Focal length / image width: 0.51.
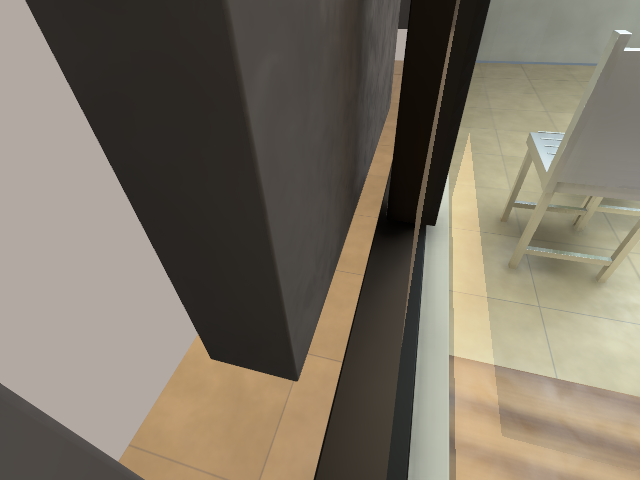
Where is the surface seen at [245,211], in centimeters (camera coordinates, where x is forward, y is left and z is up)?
(15.6, 3.5, 1.3)

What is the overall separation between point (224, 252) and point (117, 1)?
0.368 ft

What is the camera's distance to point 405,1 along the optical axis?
1212 mm

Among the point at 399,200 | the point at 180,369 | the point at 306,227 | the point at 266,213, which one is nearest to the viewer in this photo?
the point at 266,213

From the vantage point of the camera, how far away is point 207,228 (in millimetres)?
172

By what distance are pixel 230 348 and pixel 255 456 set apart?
983 millimetres

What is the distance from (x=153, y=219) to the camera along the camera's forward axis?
0.588ft

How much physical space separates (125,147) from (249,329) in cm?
13.7

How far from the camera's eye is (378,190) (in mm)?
2096

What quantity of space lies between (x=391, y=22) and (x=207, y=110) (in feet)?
1.582

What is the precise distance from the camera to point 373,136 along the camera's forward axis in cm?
49.4

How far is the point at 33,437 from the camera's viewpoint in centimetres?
6.3

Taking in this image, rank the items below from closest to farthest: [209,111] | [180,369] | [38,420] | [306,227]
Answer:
[38,420] < [209,111] < [306,227] < [180,369]

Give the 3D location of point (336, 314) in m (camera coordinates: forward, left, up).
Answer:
(1.415, -0.070, -0.317)

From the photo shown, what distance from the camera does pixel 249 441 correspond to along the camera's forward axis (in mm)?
1067

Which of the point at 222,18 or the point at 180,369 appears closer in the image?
the point at 222,18

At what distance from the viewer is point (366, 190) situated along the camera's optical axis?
2.102 metres

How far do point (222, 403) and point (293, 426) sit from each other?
264 mm

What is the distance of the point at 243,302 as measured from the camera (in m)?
0.210

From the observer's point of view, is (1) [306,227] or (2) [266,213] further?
(1) [306,227]

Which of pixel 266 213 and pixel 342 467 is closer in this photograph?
pixel 266 213

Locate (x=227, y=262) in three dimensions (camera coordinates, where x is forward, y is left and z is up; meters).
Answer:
(0.186, 0.052, -0.013)
